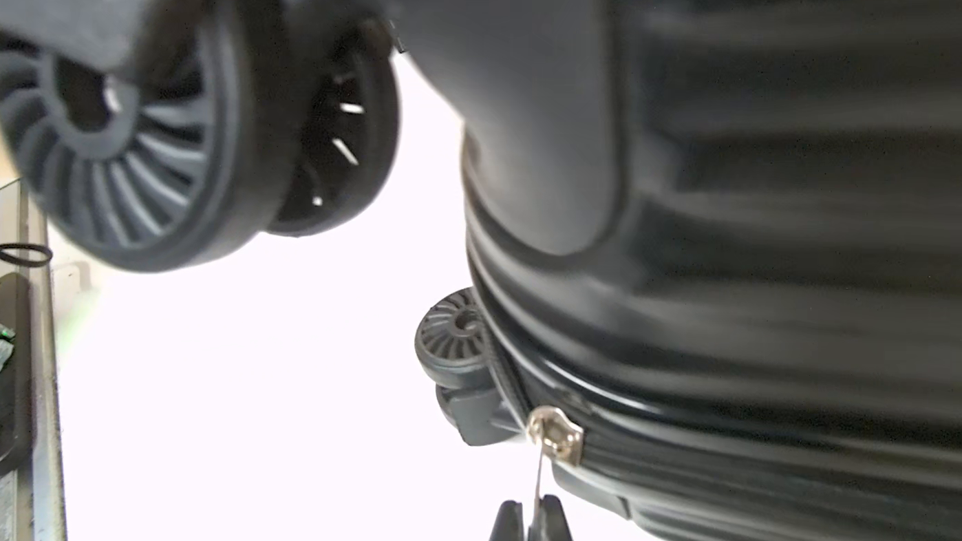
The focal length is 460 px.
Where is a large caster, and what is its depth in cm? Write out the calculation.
Position in the image: (448, 341)
Edge pixels: (438, 303), (486, 444)
Size in the image = √((486 - 438)² + (444 - 303)²) = 149 px
Physical size ≈ 6.2 cm
Depth = focal length · physical size / size in the image = 460 · 6.2 / 149 = 19.1 cm
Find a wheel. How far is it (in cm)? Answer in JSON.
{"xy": [159, 171], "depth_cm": 7.8}
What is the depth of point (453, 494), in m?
0.202
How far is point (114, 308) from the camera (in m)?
0.337
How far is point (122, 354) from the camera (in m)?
0.304
